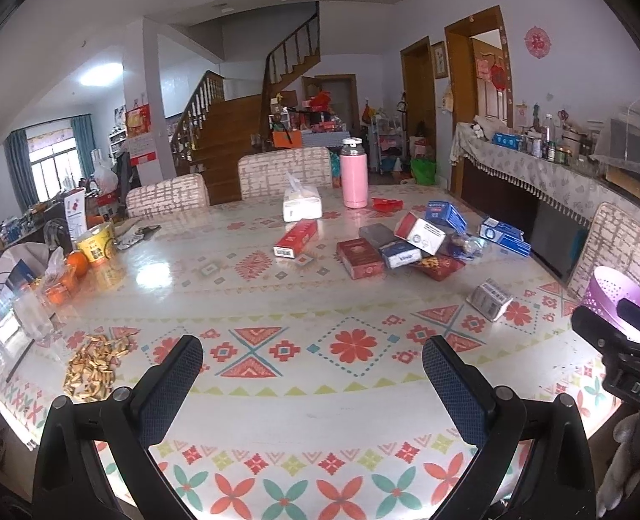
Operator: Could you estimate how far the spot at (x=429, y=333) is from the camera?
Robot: 29.7 centimeters
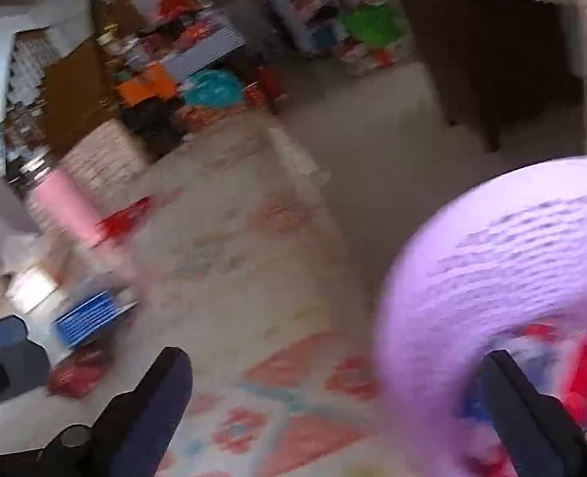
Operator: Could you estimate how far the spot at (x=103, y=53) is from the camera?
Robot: 275.3 centimeters
